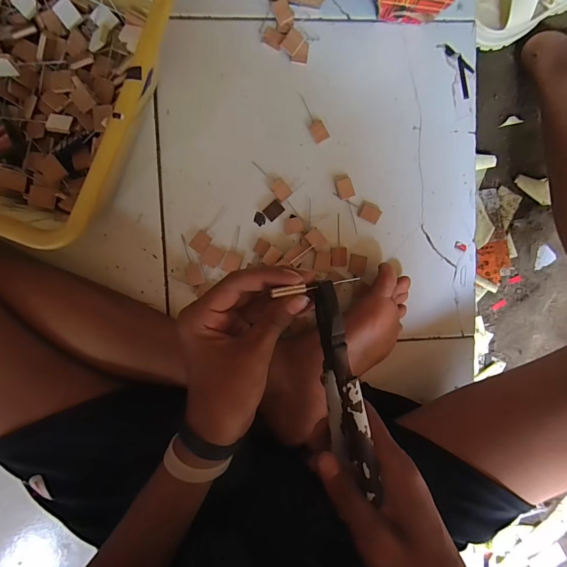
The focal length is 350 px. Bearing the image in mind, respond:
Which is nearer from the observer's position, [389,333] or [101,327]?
[101,327]

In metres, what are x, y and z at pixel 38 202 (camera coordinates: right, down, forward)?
(-0.250, -0.083, 0.363)

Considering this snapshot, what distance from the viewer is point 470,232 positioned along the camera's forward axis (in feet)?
1.51

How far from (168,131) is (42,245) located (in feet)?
0.66

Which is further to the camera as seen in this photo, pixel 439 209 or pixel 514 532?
pixel 514 532

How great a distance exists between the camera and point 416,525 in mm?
228

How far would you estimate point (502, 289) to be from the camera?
0.57 meters

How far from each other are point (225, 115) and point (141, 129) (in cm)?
10.0

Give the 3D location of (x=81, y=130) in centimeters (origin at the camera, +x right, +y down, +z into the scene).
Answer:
(-21.1, -16.0, 36.9)

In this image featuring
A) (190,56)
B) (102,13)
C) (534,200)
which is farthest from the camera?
(534,200)

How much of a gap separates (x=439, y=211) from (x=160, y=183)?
0.35m

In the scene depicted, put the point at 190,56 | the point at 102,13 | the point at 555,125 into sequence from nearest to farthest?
the point at 102,13, the point at 190,56, the point at 555,125

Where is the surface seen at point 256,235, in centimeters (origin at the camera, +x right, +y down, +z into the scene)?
(-3.4, -6.0, 44.0)

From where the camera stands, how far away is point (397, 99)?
0.44 meters

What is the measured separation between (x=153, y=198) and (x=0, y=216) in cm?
15.6

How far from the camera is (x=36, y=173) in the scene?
0.36 m

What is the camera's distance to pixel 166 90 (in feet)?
1.38

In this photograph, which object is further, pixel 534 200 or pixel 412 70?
pixel 534 200

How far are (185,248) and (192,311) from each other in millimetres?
193

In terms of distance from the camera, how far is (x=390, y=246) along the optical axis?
17.86 inches

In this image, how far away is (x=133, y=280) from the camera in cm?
43.3

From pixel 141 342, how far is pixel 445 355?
1.276ft

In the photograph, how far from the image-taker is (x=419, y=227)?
0.46 meters
